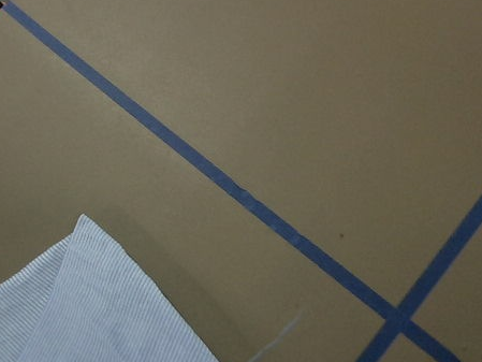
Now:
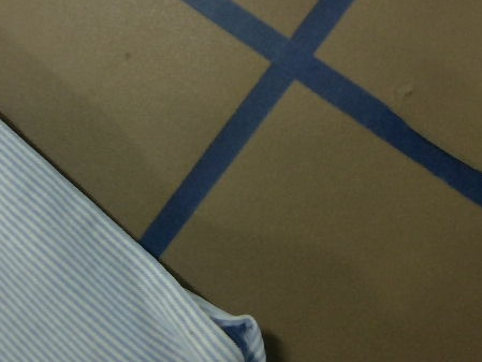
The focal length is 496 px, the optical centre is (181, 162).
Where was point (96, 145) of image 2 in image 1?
[276, 360]
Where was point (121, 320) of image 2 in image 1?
out of view
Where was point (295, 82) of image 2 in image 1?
[400, 334]
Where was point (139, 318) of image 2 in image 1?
out of view
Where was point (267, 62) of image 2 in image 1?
[383, 320]
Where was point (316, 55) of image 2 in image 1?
[411, 319]
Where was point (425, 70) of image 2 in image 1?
[473, 336]
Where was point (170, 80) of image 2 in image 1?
[324, 323]
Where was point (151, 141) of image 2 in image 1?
[313, 361]
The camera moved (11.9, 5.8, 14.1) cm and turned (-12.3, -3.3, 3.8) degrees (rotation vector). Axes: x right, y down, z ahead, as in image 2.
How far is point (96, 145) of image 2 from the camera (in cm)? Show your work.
Match in image 1: (276, 360)
Lens distortion: small
Without the rotation = (276, 360) rotated by (12.3, 3.3, -3.8) degrees = (309, 239)
Disparity in x = 309 − 96 = 213 px
Pixels from centre = 309 − 181 = 128 px
Depth = (focal length × move right − pixels from centre × move ahead) / disparity = (496 × 11.9 − 128 × 14.1) / 213 = (5902.4 − 1804.8) / 213 = 4097.6 / 213 = 19.2 cm
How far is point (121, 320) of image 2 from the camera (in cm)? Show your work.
Match in image 1: out of view, so can't triangulate
Depth ≈ 18.1 cm
